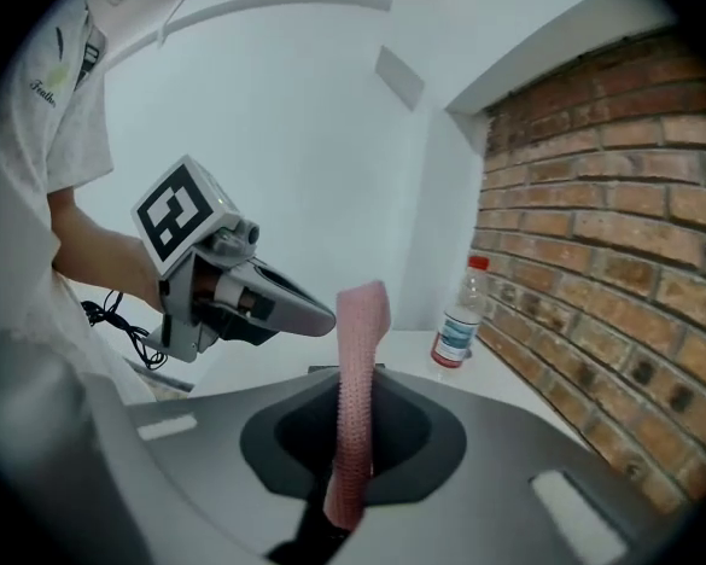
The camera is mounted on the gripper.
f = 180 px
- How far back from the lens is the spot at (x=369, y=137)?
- approx. 0.532 m
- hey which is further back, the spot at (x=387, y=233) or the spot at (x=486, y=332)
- the spot at (x=387, y=233)
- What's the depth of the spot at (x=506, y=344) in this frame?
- approx. 0.337 m
